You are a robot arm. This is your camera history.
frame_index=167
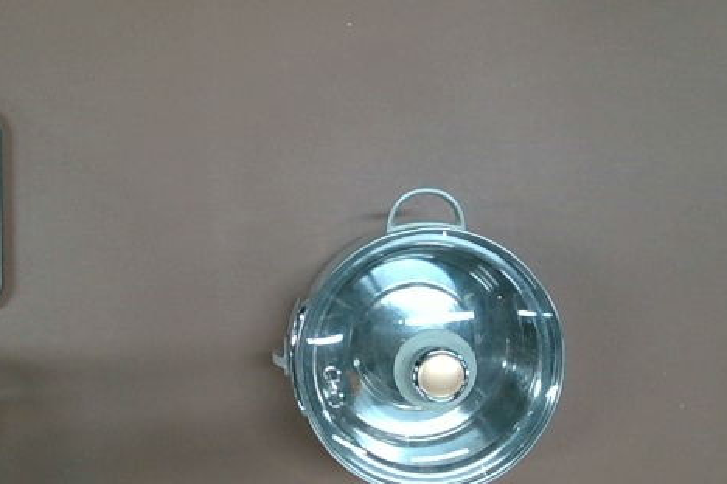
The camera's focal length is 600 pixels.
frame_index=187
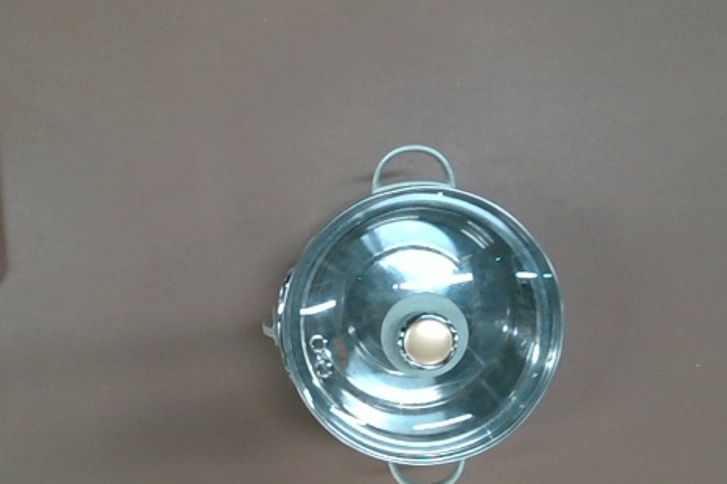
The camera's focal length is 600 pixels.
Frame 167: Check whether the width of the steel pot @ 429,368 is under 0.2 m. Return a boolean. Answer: false
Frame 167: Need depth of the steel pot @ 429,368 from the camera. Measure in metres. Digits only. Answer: 0.486
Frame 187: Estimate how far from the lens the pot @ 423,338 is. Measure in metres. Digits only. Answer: 0.465
